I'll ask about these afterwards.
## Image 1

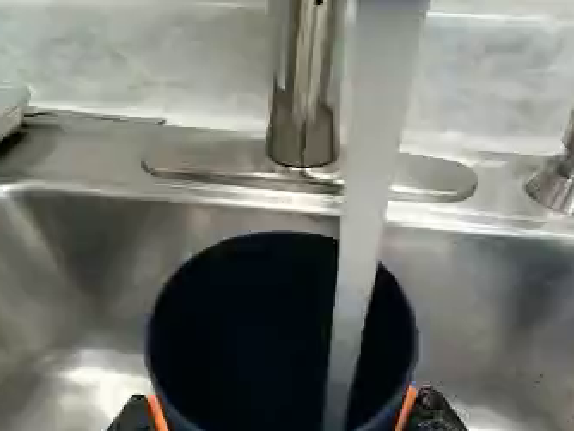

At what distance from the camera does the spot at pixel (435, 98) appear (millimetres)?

372

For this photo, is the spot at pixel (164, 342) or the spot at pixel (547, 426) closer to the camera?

spot at pixel (164, 342)

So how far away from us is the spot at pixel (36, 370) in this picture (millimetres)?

378

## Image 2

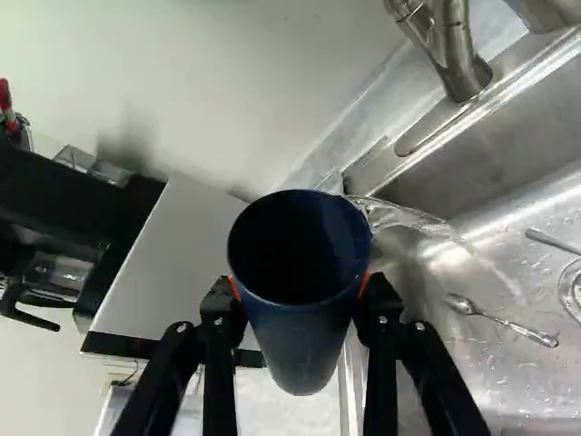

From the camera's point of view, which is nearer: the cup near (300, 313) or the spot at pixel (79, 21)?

cup near (300, 313)

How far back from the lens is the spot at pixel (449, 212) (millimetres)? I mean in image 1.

296

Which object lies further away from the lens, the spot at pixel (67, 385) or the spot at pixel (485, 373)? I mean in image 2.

spot at pixel (67, 385)

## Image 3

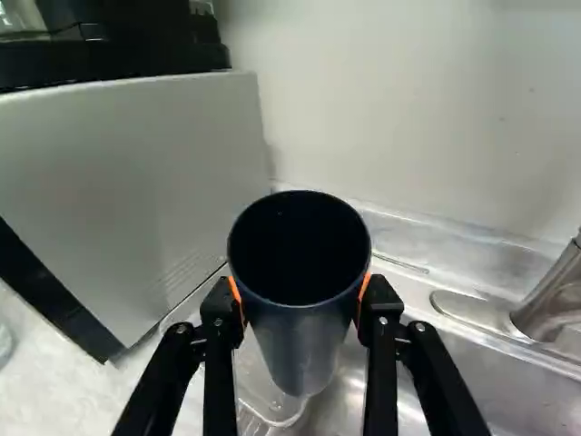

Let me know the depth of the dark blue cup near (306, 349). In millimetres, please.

125

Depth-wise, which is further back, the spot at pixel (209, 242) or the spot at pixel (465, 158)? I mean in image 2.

spot at pixel (209, 242)

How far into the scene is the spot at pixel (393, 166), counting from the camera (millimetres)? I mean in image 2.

395

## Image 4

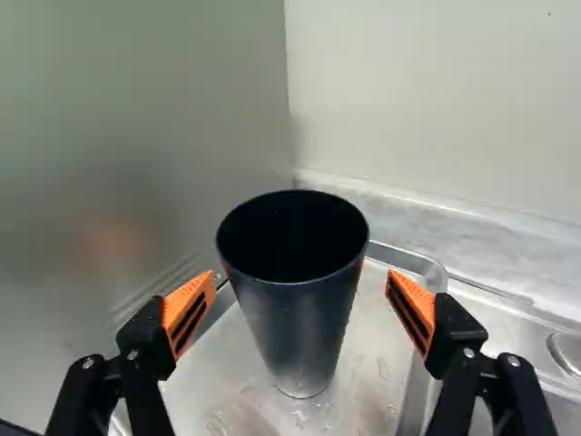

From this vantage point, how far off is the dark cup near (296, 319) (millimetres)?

113

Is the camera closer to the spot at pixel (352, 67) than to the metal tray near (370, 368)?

No.

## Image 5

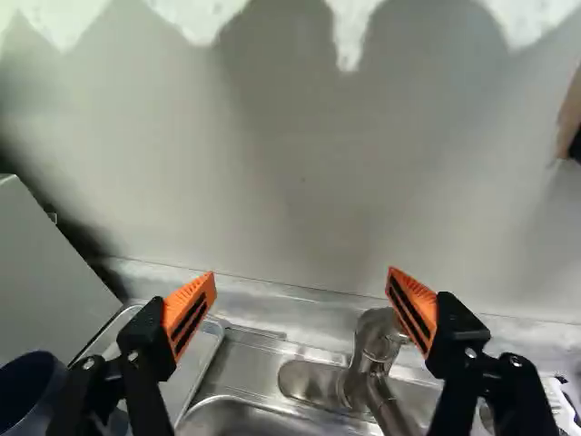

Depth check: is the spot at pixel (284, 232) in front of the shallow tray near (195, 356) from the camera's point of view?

Yes.

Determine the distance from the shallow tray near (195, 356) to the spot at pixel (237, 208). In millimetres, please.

285

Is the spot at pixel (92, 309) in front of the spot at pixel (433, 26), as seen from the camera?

No.

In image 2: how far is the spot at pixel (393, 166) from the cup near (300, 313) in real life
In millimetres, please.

375

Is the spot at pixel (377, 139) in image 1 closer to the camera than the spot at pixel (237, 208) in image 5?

Yes.

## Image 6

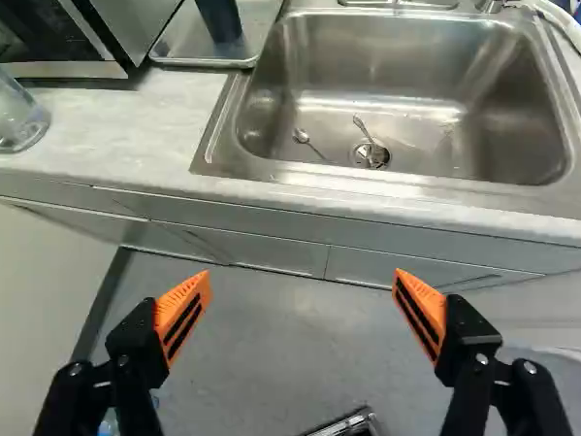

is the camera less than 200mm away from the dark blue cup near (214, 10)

No.

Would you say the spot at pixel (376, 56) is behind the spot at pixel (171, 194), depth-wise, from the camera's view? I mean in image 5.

No.

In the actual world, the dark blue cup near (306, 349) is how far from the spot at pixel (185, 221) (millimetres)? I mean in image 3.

262

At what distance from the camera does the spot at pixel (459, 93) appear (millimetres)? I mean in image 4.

241

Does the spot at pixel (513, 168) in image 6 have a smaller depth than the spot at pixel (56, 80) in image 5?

No.

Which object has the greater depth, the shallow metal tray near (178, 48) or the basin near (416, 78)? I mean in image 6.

basin

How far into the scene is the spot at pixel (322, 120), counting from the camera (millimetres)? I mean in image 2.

465

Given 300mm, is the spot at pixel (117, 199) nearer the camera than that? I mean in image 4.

Yes.

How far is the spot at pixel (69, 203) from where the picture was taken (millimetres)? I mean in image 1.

332

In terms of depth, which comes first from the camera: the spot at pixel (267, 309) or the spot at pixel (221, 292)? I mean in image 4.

spot at pixel (267, 309)

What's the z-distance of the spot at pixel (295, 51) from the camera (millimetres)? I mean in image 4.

306

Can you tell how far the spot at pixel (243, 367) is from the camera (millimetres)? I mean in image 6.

1029

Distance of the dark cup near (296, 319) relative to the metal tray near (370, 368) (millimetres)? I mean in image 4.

155

